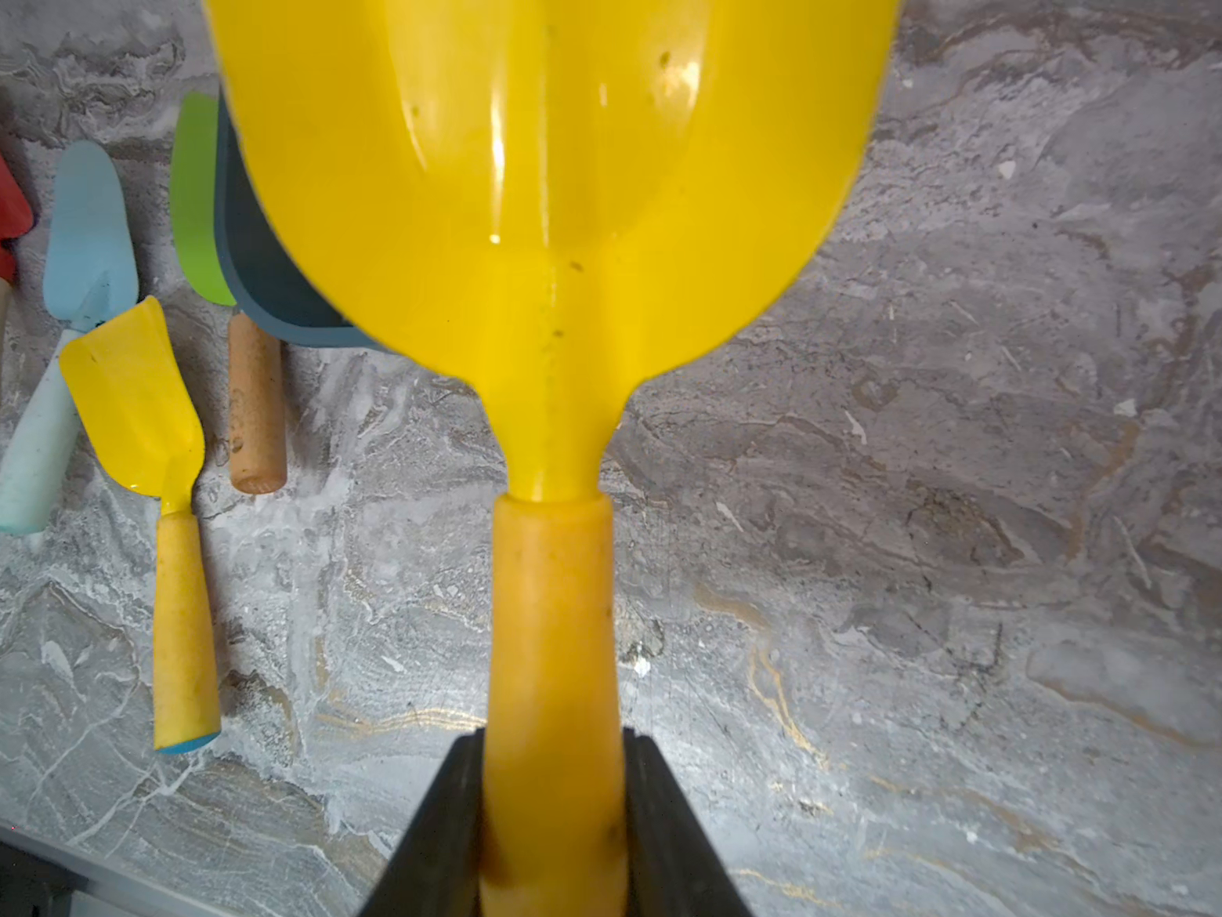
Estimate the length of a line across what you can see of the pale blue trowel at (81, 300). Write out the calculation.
Physical size ≈ 18.5 cm
Edges: (30, 532), (112, 165)
Size in pixels = √((112 - 30)² + (532 - 165)²) = 376 px
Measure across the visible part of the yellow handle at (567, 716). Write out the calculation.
Physical size ≈ 1.8 cm
Edges: (489, 715), (619, 717)
Size in pixels = √((619 - 489)² + (717 - 715)²) = 130 px
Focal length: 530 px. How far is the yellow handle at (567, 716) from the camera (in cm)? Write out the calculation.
Depth = focal length × physical size / size in pixels = 530 × 1.8 / 130 = 7.3 cm
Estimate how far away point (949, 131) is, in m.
0.19
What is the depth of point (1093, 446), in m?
0.18
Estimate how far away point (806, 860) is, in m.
0.19
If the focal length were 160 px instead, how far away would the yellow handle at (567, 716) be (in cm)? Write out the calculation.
Depth = focal length × physical size / size in pixels = 160 × 1.8 / 130 = 2.2 cm
